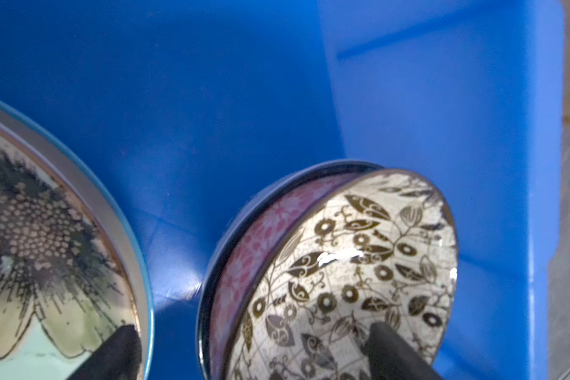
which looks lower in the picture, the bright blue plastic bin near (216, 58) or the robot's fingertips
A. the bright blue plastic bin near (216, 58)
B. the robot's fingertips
B

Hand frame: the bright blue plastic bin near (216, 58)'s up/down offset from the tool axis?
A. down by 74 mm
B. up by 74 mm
B

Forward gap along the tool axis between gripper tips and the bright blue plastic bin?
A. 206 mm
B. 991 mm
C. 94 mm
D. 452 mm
C

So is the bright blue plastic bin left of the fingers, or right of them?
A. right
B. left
B

